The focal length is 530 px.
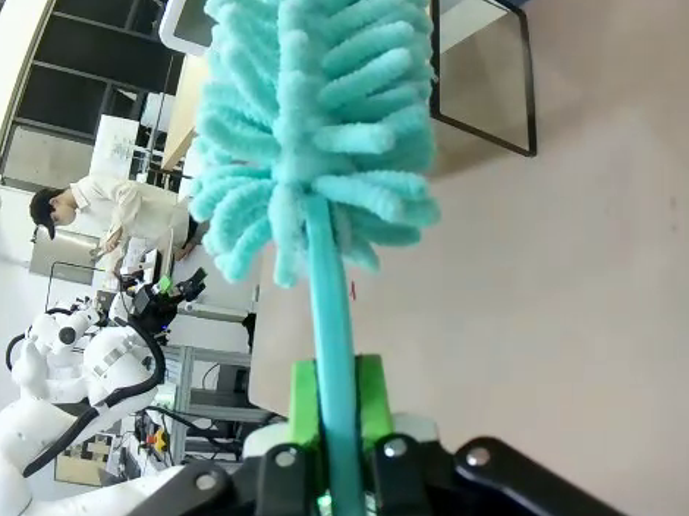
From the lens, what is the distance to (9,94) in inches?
202.71

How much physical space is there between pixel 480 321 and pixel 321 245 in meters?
0.509

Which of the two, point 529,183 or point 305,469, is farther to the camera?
point 529,183

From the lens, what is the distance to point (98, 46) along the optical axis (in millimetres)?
5859

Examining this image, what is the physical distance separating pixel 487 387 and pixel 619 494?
8.23 inches

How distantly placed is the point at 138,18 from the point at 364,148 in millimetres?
7242

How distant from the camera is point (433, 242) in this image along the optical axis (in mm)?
718

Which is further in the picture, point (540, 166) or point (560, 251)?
point (540, 166)

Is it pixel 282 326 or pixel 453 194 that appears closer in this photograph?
pixel 453 194

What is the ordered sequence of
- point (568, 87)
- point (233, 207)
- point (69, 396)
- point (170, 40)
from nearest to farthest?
point (233, 207) < point (170, 40) < point (568, 87) < point (69, 396)

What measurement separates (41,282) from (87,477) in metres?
3.330

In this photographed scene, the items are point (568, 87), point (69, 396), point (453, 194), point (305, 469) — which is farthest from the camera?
point (69, 396)

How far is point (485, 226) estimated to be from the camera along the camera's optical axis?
2.077ft

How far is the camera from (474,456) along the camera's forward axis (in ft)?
0.350

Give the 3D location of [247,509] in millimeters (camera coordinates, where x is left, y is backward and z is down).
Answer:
(21, -106, 55)

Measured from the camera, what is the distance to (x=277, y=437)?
0.126 m

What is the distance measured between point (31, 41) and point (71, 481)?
16.947ft

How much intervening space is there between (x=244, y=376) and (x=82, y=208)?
134.7 centimetres

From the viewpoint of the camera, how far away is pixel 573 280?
0.507 meters

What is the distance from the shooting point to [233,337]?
11.551 ft

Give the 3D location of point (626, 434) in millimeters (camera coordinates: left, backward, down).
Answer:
(-258, -420, 164)

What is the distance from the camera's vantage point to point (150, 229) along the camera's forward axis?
2.518m

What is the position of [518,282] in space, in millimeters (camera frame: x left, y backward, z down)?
(-195, -572, 28)
